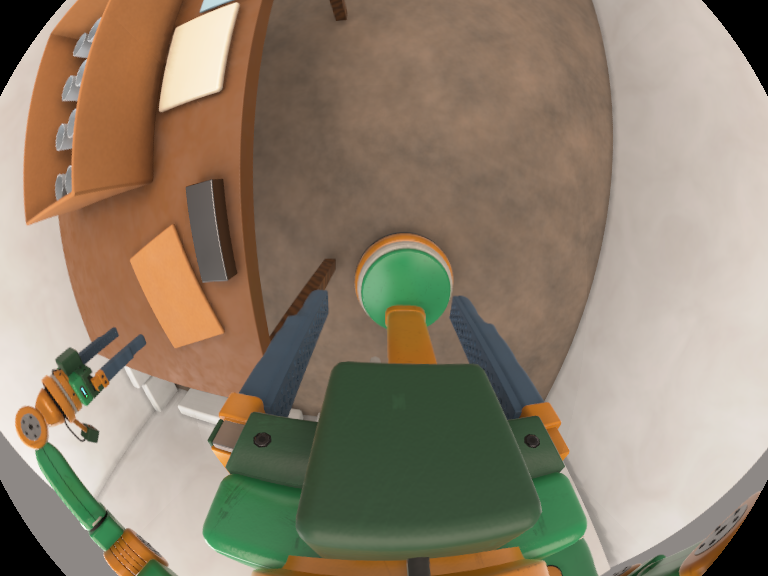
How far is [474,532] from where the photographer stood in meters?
0.02

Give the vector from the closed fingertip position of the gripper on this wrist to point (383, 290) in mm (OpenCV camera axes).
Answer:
(-6, -1, 810)

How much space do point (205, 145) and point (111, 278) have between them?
0.39m

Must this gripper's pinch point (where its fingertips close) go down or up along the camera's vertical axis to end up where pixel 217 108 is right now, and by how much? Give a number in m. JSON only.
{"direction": "up", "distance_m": 0.260}

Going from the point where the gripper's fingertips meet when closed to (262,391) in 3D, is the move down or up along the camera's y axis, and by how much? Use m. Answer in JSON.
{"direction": "down", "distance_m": 0.024}

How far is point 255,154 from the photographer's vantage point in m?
0.94

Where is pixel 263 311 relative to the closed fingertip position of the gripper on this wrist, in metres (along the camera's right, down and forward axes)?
(-0.205, 0.028, 0.230)

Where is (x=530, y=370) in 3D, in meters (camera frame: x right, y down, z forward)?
(0.936, 0.527, 1.412)

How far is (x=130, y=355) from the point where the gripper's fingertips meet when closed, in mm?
382

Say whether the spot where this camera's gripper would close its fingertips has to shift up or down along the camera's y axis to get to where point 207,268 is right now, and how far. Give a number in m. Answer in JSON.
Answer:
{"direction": "up", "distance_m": 0.038}

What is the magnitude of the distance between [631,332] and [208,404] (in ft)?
8.41

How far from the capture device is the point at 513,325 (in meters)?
1.28

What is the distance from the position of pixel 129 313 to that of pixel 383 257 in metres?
0.81

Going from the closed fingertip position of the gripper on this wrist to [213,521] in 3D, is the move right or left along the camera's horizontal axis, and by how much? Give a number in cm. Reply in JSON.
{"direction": "left", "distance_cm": 3.7}

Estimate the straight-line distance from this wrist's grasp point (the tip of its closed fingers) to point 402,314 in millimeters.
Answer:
785

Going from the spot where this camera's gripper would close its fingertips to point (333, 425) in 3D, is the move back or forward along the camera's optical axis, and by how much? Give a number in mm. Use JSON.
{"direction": "back", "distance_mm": 134}

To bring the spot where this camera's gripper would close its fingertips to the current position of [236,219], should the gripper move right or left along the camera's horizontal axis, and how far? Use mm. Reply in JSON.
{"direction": "left", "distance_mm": 207}

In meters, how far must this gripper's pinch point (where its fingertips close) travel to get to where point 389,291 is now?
0.81

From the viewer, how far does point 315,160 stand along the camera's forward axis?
3.181 feet

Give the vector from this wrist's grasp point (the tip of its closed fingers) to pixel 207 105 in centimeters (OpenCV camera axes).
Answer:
(-25.4, -26.9, 7.2)
